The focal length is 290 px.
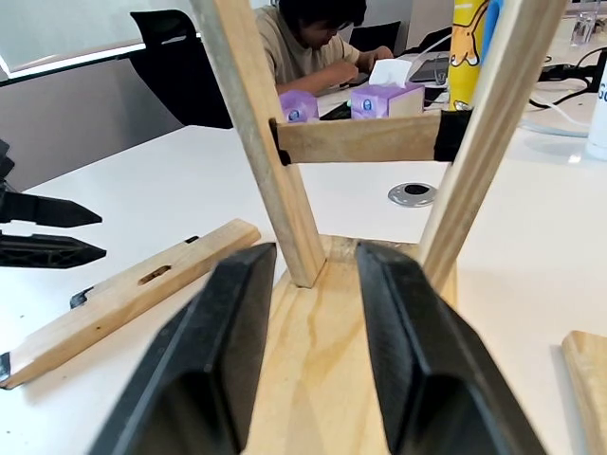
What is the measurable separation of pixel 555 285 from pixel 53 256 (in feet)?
1.282

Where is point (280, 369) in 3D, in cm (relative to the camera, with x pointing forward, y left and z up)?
(17.3, 1.6, -7.7)

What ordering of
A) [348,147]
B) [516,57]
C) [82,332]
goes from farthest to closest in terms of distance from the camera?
1. [82,332]
2. [348,147]
3. [516,57]

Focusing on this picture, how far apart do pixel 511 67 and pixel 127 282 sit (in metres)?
0.321

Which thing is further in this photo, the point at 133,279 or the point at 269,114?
the point at 133,279

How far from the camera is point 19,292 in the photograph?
1.034ft

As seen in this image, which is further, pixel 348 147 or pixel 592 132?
pixel 592 132

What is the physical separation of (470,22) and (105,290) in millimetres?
569

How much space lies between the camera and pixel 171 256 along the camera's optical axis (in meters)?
0.299

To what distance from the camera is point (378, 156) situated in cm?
17.1

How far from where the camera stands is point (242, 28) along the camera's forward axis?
0.554 feet

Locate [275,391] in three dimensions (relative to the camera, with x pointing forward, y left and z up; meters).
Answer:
(0.163, 0.018, -0.085)

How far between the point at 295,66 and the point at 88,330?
3.414 feet

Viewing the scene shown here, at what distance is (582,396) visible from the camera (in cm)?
14.9

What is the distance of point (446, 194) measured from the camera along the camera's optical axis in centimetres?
15.7

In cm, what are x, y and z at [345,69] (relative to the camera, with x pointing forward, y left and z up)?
(90.3, -11.9, 53.8)

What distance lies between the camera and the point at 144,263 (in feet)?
0.973

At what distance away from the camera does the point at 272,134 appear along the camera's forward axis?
18.5cm

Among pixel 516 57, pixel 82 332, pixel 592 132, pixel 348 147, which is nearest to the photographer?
pixel 516 57

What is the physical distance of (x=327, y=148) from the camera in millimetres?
179

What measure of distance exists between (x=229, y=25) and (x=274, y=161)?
77 millimetres

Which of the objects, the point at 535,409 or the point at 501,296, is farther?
the point at 501,296

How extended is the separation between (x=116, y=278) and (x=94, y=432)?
0.146 m
